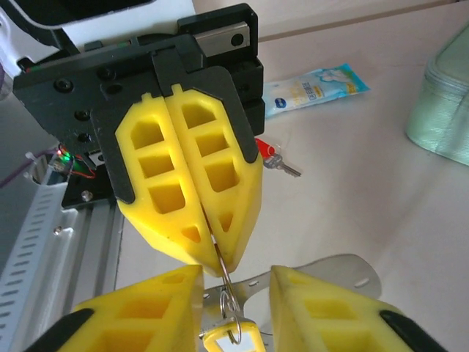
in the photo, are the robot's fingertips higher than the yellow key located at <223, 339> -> yes
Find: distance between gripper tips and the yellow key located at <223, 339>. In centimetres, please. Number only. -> 2.6
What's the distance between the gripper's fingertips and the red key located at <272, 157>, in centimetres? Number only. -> 28.7
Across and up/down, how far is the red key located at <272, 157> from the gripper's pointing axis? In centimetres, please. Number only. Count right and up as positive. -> [4.7, -7.3]
